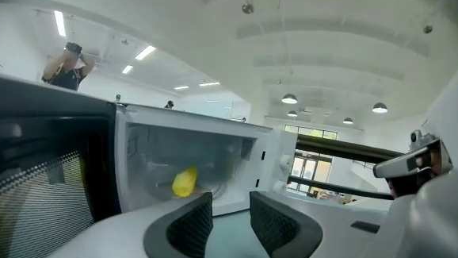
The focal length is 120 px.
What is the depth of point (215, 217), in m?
0.28
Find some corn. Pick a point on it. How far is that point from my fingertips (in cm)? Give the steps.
Where the fingertips would meet: at (237, 189), depth ~ 11.0 cm
Corn: at (185, 181), depth ~ 27.2 cm
Forward = object depth - fingertip depth = 27.2 - 11.0 = 16.2 cm
Right of the fingertips ~ -11.6 cm
Down from the fingertips ~ 6.1 cm
Distance = sqrt(forward**2 + right**2 + down**2) = sqrt(16.2**2 + (-11.6)**2 + 6.1**2) = 20.8 cm
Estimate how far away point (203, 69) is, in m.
2.30
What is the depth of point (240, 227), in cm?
25.5
